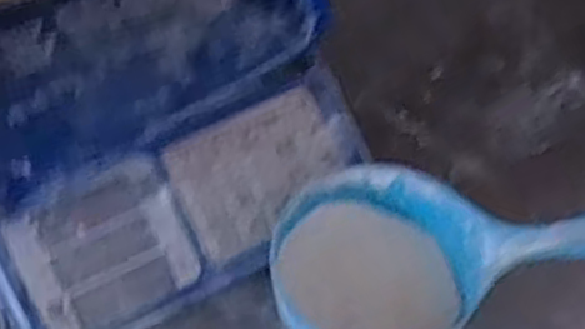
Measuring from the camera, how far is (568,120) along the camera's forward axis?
712mm

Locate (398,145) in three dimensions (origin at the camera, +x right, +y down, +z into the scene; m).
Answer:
(0.084, -0.015, 0.719)

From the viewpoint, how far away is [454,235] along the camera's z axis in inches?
23.60

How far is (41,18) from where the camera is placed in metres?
0.64

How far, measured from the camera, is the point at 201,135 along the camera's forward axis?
0.62 m

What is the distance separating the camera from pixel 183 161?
613 mm

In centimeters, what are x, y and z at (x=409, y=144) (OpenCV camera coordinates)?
(9.3, -1.6, 71.8)

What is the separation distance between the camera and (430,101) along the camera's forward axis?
2.382 ft

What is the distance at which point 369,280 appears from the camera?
2.000 ft

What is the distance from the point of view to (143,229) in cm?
60.4

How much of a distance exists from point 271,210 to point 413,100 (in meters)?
0.17

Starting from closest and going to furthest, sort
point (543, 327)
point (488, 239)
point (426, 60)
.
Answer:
point (488, 239) < point (543, 327) < point (426, 60)

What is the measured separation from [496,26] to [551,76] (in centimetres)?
6.1

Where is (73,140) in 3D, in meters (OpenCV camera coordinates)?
(-0.139, -0.015, 0.589)

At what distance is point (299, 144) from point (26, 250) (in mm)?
192

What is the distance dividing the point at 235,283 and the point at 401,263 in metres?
0.12

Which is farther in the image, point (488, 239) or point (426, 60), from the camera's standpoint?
point (426, 60)

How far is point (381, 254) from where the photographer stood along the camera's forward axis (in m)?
0.62

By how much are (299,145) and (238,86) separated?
0.195 feet

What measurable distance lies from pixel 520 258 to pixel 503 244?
0.045 ft

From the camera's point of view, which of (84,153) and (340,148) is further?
(340,148)

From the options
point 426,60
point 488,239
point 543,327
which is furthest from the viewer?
point 426,60
